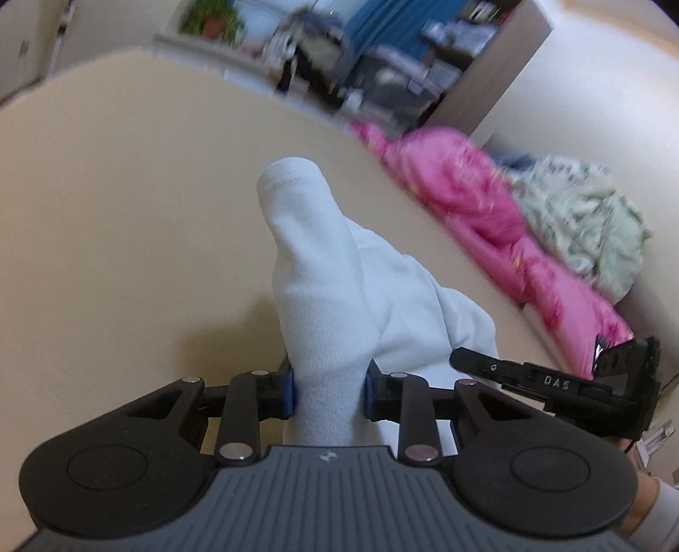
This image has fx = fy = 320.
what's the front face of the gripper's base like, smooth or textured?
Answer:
it has a row of fine vertical ridges.
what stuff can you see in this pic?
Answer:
white cloth, black gripper, beige surface, pink bedding, pale green patterned fabric, potted plant, blue curtain, storage bins
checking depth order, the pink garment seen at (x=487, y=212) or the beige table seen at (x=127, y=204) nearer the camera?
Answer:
The beige table.
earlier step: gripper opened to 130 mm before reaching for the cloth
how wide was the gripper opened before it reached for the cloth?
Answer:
it was opened to 130 mm.
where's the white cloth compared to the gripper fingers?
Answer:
the white cloth is held between the two gripper fingers.
